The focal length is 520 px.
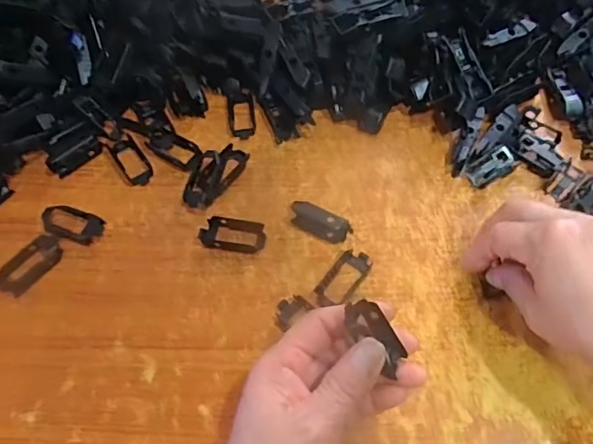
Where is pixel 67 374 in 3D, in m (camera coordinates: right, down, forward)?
(-0.154, 0.103, 0.362)

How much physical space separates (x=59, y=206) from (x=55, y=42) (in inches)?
5.42

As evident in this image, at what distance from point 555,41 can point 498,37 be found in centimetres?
6.9

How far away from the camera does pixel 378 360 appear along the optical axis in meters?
0.28

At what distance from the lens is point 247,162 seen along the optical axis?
0.45 metres

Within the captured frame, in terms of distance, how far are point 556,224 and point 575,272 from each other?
0.03m

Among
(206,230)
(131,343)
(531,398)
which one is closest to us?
(531,398)

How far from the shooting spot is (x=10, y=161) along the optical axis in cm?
43.4

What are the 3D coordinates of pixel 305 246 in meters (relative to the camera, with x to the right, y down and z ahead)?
(0.007, 0.019, 0.402)

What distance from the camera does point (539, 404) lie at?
33.2 centimetres

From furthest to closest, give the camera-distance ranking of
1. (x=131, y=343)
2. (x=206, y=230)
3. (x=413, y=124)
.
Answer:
(x=413, y=124)
(x=206, y=230)
(x=131, y=343)

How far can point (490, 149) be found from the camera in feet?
1.38

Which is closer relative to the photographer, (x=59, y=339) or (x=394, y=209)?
(x=59, y=339)

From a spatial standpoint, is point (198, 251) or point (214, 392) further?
point (198, 251)

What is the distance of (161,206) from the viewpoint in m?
0.43

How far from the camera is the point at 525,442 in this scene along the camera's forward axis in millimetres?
320

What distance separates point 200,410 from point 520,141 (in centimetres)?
32.9

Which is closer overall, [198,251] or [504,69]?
[198,251]

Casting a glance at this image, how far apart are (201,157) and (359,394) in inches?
9.83

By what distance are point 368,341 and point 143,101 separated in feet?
1.03

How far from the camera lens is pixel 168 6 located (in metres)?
0.51

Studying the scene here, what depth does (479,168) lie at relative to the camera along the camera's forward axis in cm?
41.9

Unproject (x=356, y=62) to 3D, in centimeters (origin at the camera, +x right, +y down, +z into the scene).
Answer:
(5.2, -13.7, 44.4)
